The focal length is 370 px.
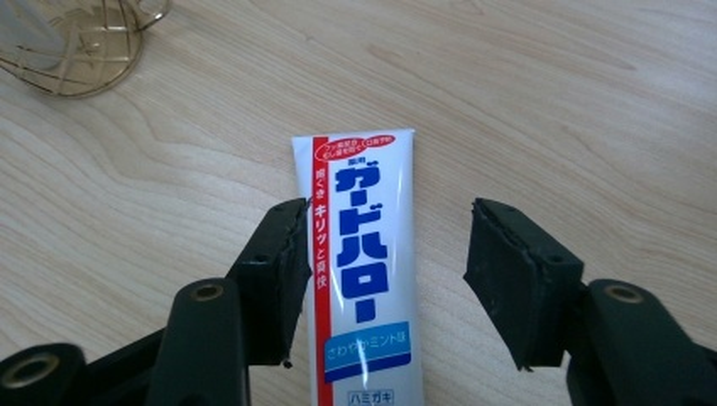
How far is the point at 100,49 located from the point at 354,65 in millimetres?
133

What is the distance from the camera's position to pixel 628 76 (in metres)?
0.21

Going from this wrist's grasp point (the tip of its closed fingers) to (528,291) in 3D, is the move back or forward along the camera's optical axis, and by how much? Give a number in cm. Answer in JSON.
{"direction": "back", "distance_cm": 4.0}

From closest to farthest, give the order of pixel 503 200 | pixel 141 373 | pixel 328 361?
1. pixel 141 373
2. pixel 328 361
3. pixel 503 200

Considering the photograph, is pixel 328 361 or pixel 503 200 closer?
pixel 328 361

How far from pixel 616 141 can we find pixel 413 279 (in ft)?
0.46

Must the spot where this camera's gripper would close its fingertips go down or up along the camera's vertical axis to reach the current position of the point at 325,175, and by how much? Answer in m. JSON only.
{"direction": "up", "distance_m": 0.019}

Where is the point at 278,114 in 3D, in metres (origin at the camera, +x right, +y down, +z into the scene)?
(-0.043, -0.048, 0.200)

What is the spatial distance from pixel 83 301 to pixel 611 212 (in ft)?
0.83

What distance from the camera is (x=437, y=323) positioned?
163mm

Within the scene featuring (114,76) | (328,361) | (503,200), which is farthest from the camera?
(114,76)

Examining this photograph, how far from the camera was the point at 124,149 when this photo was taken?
19.3 cm

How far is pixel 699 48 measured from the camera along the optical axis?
216mm

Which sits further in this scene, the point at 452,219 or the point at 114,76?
the point at 114,76

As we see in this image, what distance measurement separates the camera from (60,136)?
19.6cm

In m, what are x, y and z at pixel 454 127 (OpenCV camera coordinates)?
(0.052, -0.040, 0.197)

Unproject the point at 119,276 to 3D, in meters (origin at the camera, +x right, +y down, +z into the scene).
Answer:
(-0.111, 0.034, 0.170)

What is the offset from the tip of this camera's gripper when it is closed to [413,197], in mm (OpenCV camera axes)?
(19, -9, 71)

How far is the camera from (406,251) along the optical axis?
0.482 ft

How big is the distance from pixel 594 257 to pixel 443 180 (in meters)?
0.08

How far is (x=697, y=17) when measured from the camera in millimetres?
224

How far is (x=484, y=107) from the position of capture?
0.20m

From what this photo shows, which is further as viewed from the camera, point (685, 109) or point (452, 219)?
point (685, 109)

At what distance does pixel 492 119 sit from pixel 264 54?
0.443 ft

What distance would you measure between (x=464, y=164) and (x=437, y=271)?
0.06 meters

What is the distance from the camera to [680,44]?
21.7 centimetres

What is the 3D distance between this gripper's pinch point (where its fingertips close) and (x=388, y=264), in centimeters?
3.4
